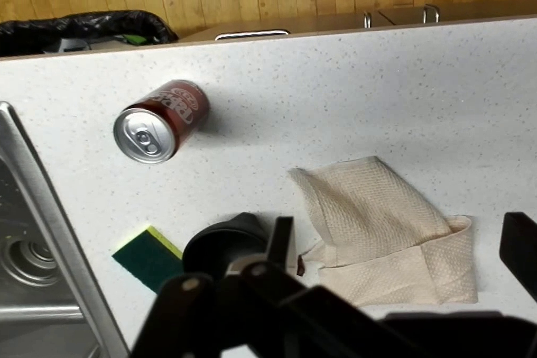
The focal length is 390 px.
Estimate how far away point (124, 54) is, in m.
0.412
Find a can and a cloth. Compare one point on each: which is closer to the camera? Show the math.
Can: pixel (156, 123), depth ≈ 33.7 cm
Cloth: pixel (394, 250), depth ≈ 49.4 cm
Comparison: 33.7 < 49.4
Closer to the camera: can
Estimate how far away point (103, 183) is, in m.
0.486
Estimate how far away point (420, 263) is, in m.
0.494
